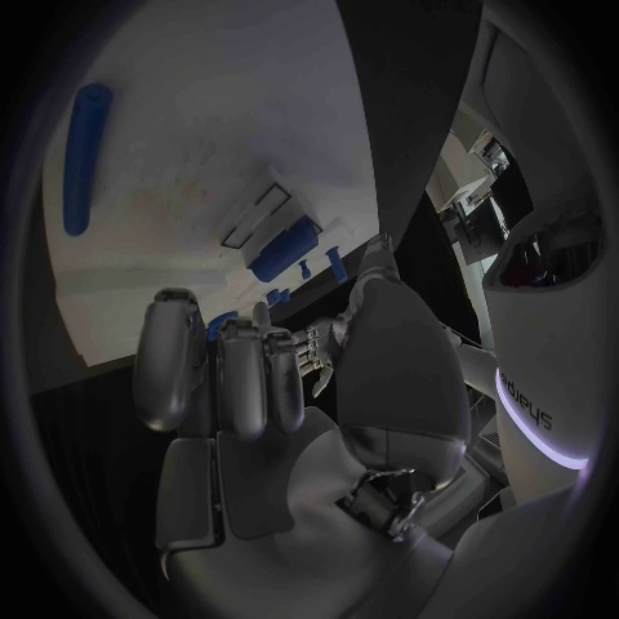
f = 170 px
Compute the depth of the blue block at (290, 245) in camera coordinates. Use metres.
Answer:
Roughly 0.133 metres from the viewpoint.
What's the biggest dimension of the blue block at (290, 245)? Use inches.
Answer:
2.4 inches or so.
